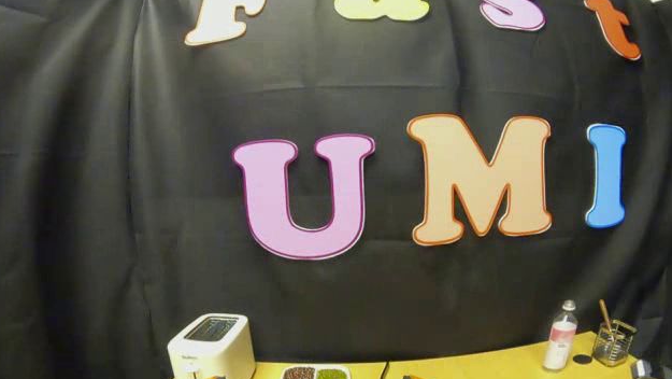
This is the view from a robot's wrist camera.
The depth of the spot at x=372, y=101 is 0.76 m.
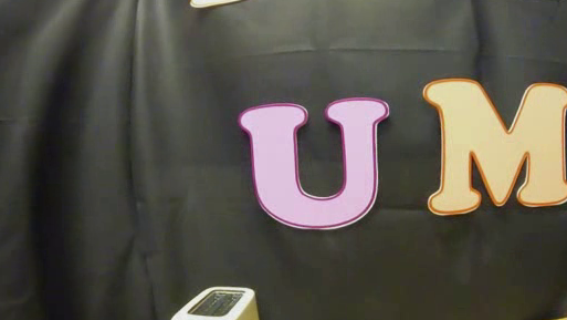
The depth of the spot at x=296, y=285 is 0.77 m.
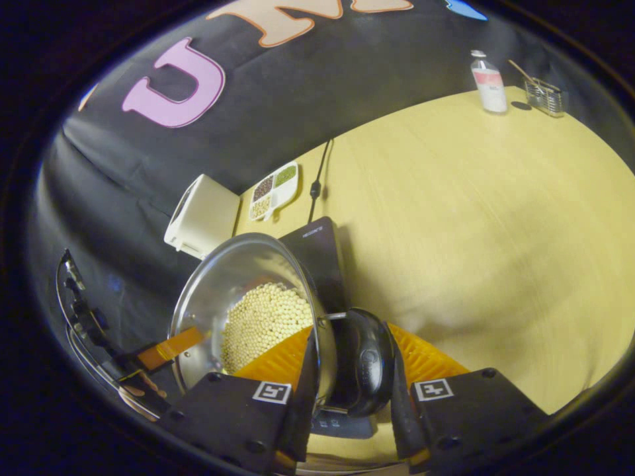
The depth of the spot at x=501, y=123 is 0.24 m.
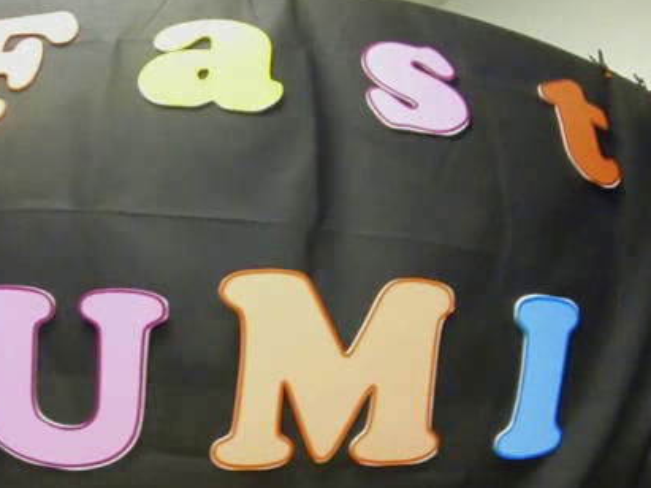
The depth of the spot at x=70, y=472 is 0.61 m.
